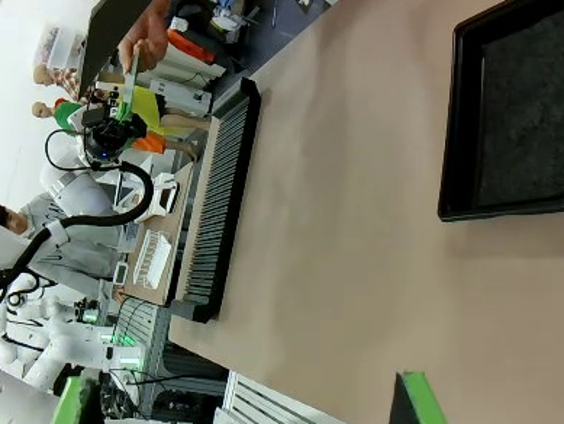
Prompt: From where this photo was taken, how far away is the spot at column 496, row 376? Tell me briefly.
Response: It's roughly 36.4 cm from the lens.

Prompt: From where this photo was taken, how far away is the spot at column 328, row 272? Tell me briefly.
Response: It's roughly 63.6 cm from the lens.

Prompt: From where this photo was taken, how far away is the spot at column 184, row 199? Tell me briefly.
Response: It's roughly 209.5 cm from the lens.

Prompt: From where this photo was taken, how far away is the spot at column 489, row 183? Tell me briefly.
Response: It's roughly 41.4 cm from the lens.

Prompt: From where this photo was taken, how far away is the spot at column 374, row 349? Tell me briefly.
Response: It's roughly 51.3 cm from the lens.

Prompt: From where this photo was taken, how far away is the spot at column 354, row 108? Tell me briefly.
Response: It's roughly 67.4 cm from the lens.

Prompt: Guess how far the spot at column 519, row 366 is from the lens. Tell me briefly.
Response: It's roughly 34.7 cm from the lens.

